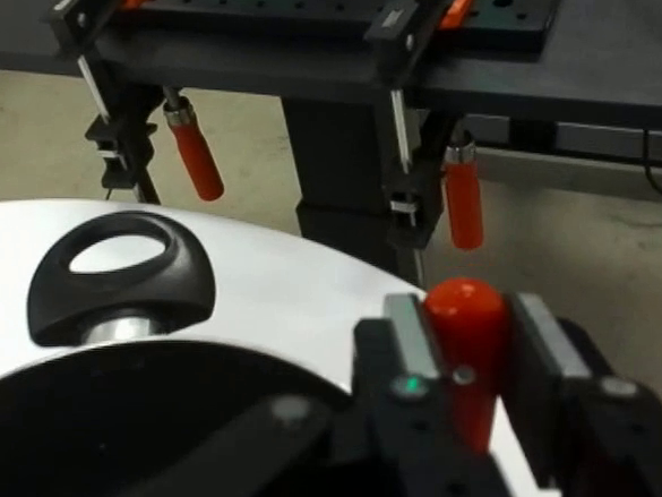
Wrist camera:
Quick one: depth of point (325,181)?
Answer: 62.4 cm.
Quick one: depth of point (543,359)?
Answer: 14.0 cm.
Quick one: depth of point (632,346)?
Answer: 130.7 cm.
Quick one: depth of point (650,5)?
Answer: 45.2 cm.
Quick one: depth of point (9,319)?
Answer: 49.7 cm.
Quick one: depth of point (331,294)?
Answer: 47.2 cm.
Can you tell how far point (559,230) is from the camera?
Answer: 150.9 cm.
